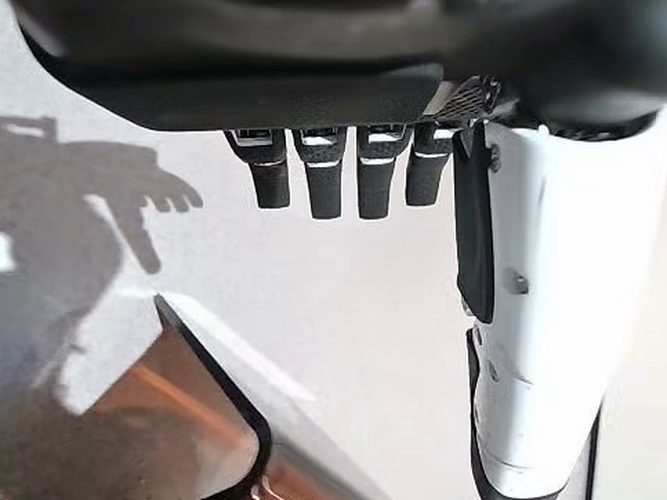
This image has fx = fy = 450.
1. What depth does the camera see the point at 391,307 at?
80 cm.
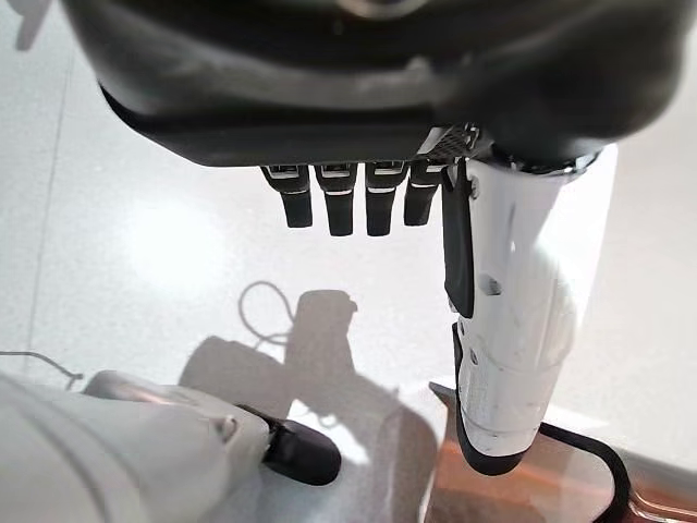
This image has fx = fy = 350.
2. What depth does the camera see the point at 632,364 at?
63 cm.
